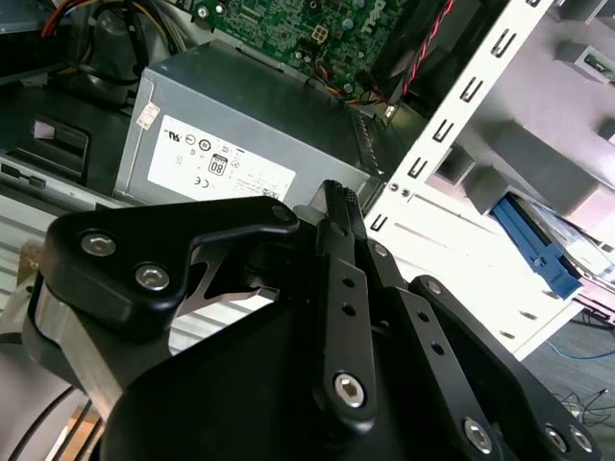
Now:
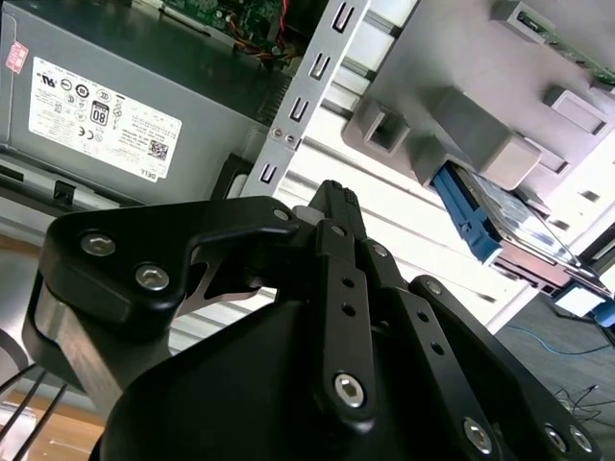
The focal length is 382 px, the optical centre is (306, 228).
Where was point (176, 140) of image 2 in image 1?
[287, 189]
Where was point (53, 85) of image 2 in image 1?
[178, 140]
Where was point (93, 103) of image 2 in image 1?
[213, 155]
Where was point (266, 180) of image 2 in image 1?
[376, 228]
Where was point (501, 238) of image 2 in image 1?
[580, 276]
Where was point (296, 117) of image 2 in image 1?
[413, 174]
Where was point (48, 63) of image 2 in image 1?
[176, 121]
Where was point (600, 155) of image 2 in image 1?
out of view
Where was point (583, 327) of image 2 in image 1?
[596, 333]
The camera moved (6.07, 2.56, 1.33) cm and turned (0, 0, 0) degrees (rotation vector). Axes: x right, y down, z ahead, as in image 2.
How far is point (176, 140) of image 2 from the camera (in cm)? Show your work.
Same point in image 1: (287, 189)
Lens distortion: small
Without the rotation = (287, 189) rotated by (0, 0, 0) degrees = (287, 189)
Parallax in x = 287 − 176 = 111 px
Pixels from centre = 287 − 306 = -19 px
Depth = (focal length × move right − pixels from centre × move ahead) / parallax = (382 × 6.07 − (-19) × 1.33) / 111 = (2318.74 − (-25.27)) / 111 = 2344.01 / 111 = 21.1 cm
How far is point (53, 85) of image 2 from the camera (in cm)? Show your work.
Same point in image 1: (178, 140)
Lens distortion: small
Without the rotation = (178, 140) rotated by (0, 0, 0) degrees = (178, 140)
Parallax in x = 178 − 53 = 125 px
Pixels from centre = 178 − 306 = -128 px
Depth = (focal length × move right − pixels from centre × move ahead) / parallax = (382 × 6.07 − (-128) × 1.33) / 125 = (2318.74 − (-170.24)) / 125 = 2488.98 / 125 = 19.9 cm
